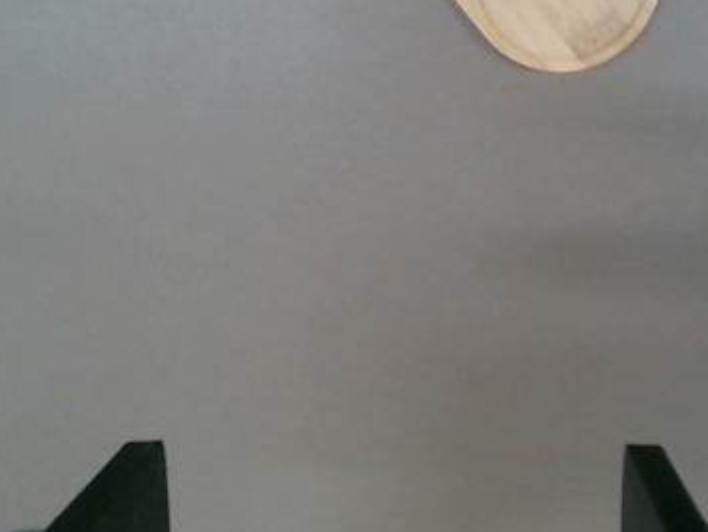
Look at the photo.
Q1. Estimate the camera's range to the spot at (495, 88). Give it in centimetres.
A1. 54.1 centimeters

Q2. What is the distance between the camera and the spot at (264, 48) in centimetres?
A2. 55.1 centimeters

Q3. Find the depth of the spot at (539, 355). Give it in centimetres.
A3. 59.3 centimeters

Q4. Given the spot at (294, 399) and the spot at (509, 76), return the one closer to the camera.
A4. the spot at (509, 76)

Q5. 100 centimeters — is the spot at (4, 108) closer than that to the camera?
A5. yes

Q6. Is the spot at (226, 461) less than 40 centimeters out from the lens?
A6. no

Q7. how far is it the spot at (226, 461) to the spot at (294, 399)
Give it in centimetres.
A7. 7.8 centimeters

